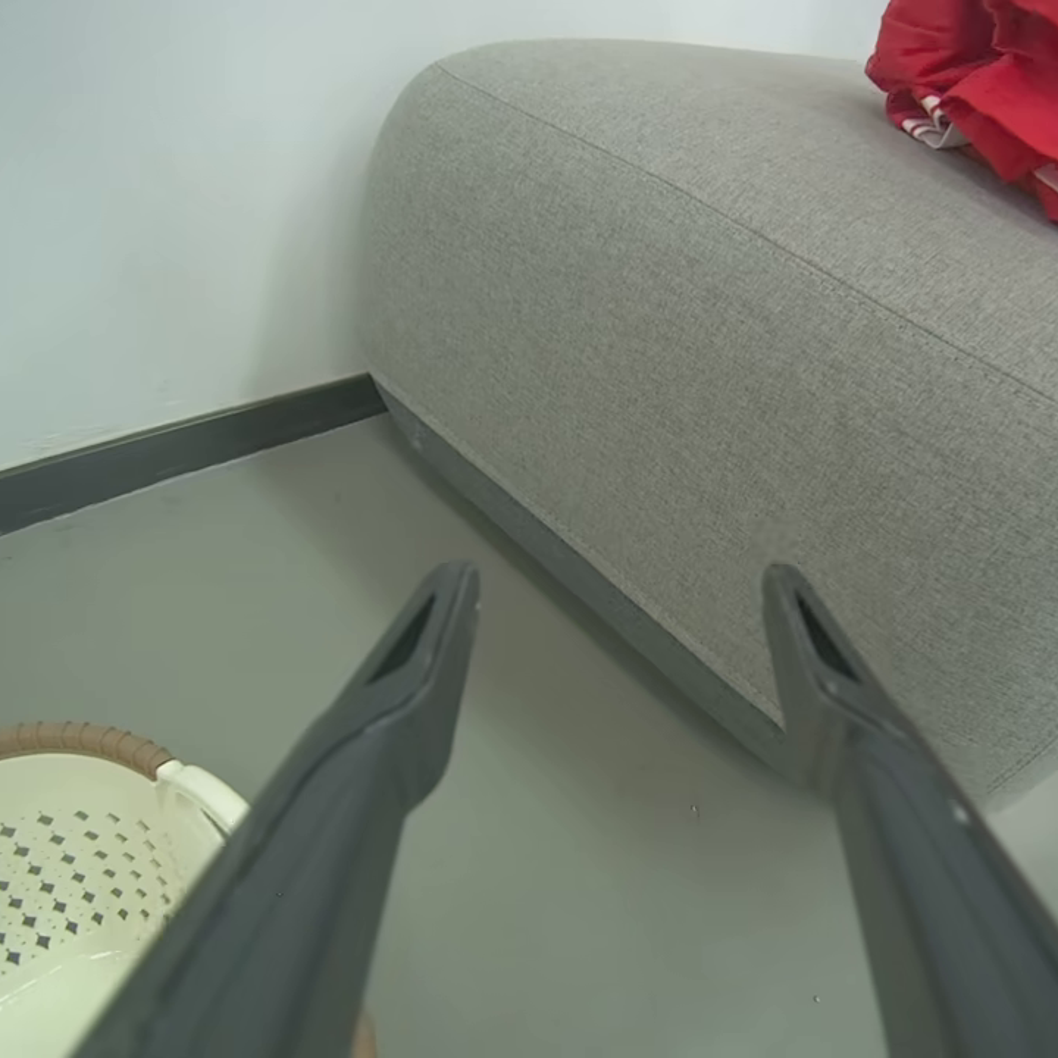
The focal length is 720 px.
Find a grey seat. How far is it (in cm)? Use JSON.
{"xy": [757, 347], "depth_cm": 33.3}
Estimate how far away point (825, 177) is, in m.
0.352
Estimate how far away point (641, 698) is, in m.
0.535
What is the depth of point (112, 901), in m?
0.324
